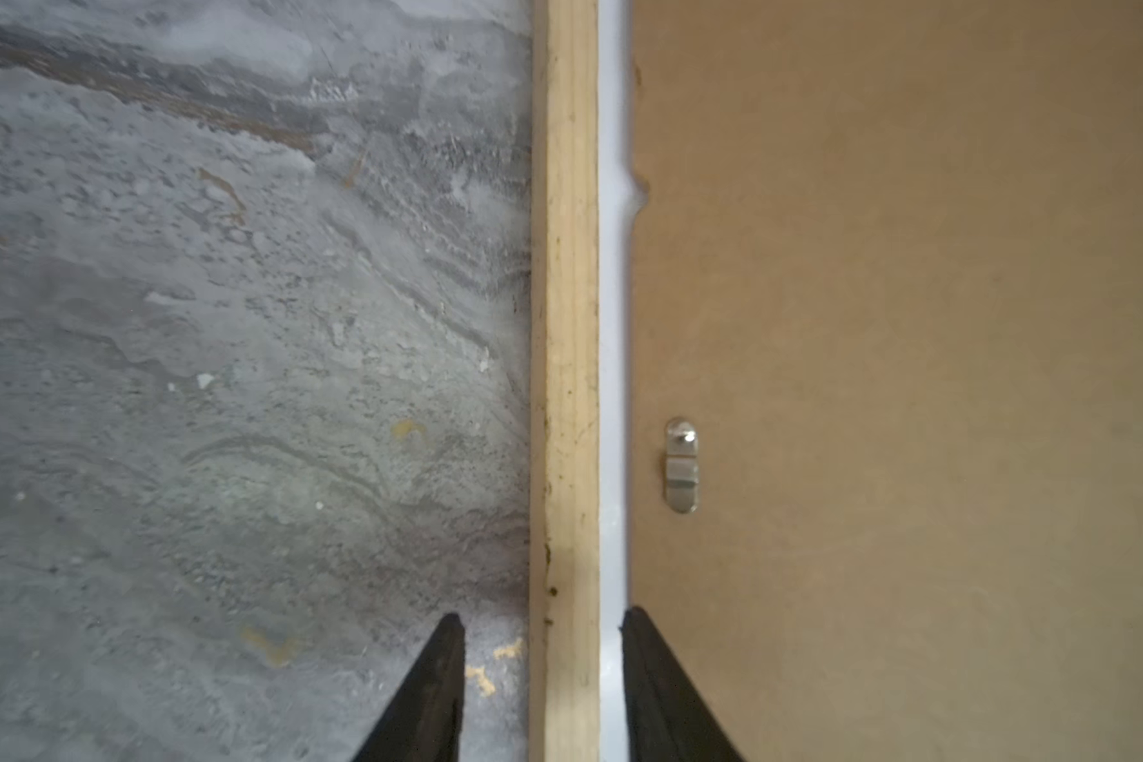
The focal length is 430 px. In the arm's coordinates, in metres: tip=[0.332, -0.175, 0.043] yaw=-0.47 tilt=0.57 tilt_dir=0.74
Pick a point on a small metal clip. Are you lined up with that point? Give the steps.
Small metal clip: at (681, 435)
Going straight down, the gripper lands at: (519, 590)
Gap right in the image ≈ 0.050 m
Gap up in the image ≈ 0.038 m
Image right, in the arm's axes = (cos(yaw), sin(yaw)) = (cos(-0.47), sin(-0.47)) = (0.892, -0.453)
Image up, in the arm's axes = (-sin(yaw), cos(yaw)) = (0.453, 0.892)
Move = gap right × image right + gap up × image up = 0.050 × (0.892, -0.453) + 0.038 × (0.453, 0.892) = (0.062, 0.011) m
Target = tip + move = (0.332, -0.175) + (0.062, 0.011) = (0.394, -0.164) m
Distance to move = √(0.062² + 0.011²) = 0.063 m
Lined up (within 0.02 m)? 0.063 ≥ 0.02, so no
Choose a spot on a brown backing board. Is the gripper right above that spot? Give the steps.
Brown backing board: at (905, 234)
Going straight down, the gripper lands at: (519, 590)
Gap right in the image ≈ 0.121 m
Gap up in the image ≈ 0.098 m
Image right, in the arm's axes = (cos(yaw), sin(yaw)) = (cos(-0.47), sin(-0.47)) = (0.892, -0.453)
Image up, in the arm's axes = (-sin(yaw), cos(yaw)) = (0.453, 0.892)
Move = gap right × image right + gap up × image up = 0.121 × (0.892, -0.453) + 0.098 × (0.453, 0.892) = (0.152, 0.033) m
Target = tip + move = (0.332, -0.175) + (0.152, 0.033) = (0.484, -0.142) m
Distance to move = √(0.152² + 0.033²) = 0.156 m
Lined up (within 0.02 m)? 0.156 ≥ 0.02, so no
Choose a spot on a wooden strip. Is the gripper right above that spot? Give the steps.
Wooden strip: at (561, 395)
Going straight down, the gripper lands at: (519, 590)
Gap right in the image ≈ 0.008 m
Gap up in the image ≈ 0.049 m
Image right, in the arm's axes = (cos(yaw), sin(yaw)) = (cos(-0.47), sin(-0.47)) = (0.892, -0.453)
Image up, in the arm's axes = (-sin(yaw), cos(yaw)) = (0.453, 0.892)
Move = gap right × image right + gap up × image up = 0.008 × (0.892, -0.453) + 0.049 × (0.453, 0.892) = (0.029, 0.040) m
Target = tip + move = (0.332, -0.175) + (0.029, 0.040) = (0.361, -0.135) m
Distance to move = √(0.029² + 0.040²) = 0.049 m
Lined up (within 0.02 m)? 0.049 ≥ 0.02, so no
